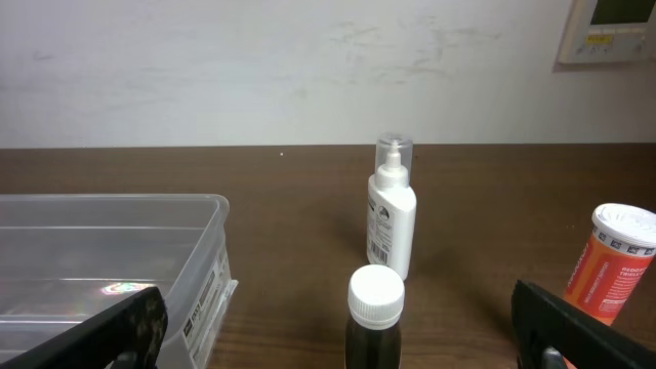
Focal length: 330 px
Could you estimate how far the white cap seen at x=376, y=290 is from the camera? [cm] ~17.6 cm
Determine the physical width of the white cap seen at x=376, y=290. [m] ~0.028 m
